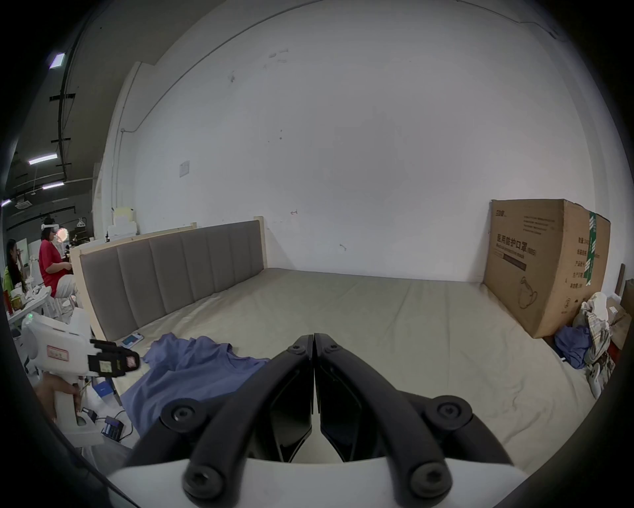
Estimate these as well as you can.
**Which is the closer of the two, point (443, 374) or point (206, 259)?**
point (443, 374)

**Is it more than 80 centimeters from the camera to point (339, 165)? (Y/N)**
Y

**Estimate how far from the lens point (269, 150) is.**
120.7 centimeters

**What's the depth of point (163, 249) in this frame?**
64.7 centimeters

